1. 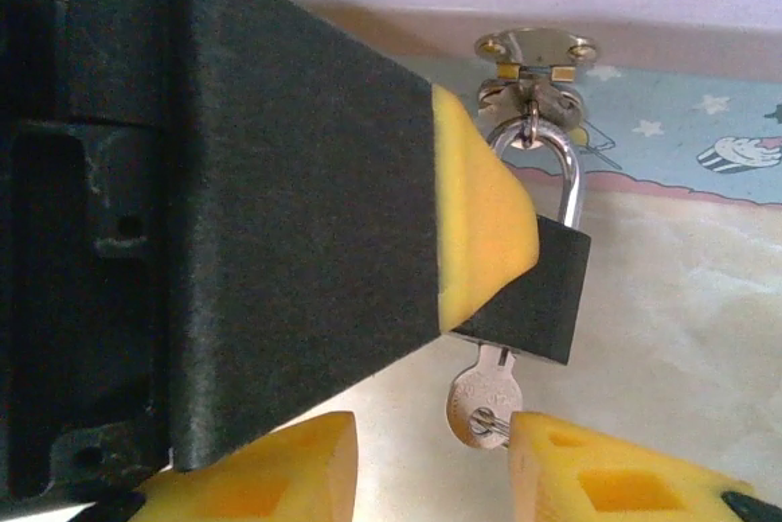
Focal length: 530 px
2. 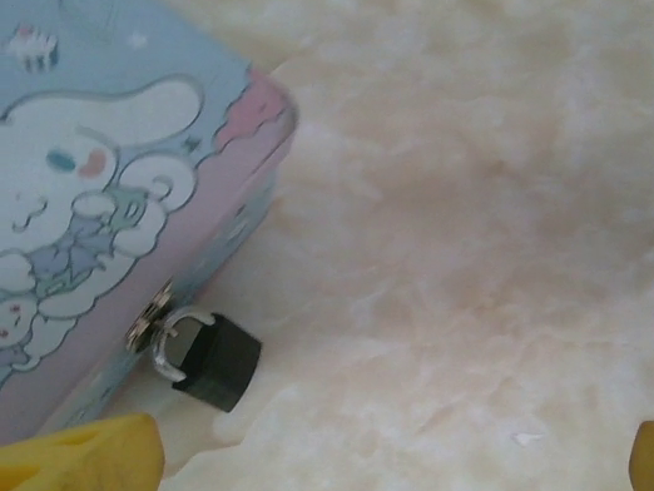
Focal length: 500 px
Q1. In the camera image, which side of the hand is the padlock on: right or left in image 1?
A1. right

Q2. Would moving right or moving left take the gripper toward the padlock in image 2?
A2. left

